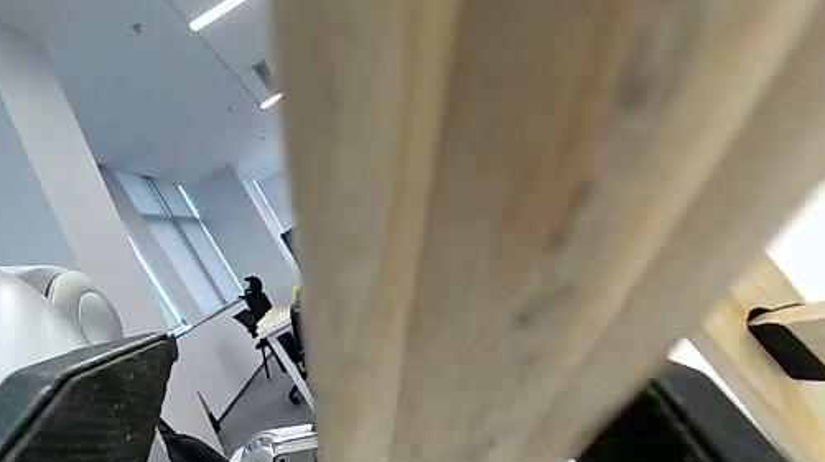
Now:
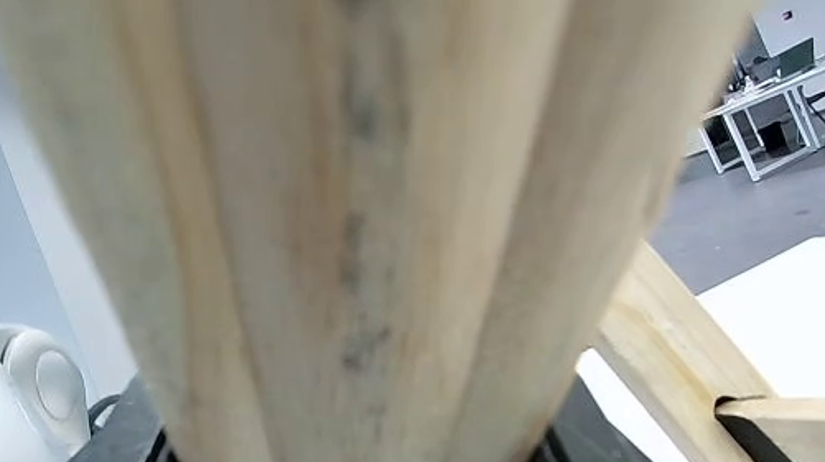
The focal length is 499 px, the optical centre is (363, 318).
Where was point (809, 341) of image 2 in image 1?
out of view
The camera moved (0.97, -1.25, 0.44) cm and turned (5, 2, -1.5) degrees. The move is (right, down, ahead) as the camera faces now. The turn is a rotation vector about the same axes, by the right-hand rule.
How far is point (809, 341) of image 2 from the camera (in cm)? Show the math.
Same point in image 1: out of view, so can't triangulate
Depth by eye ≈ 44.7 cm
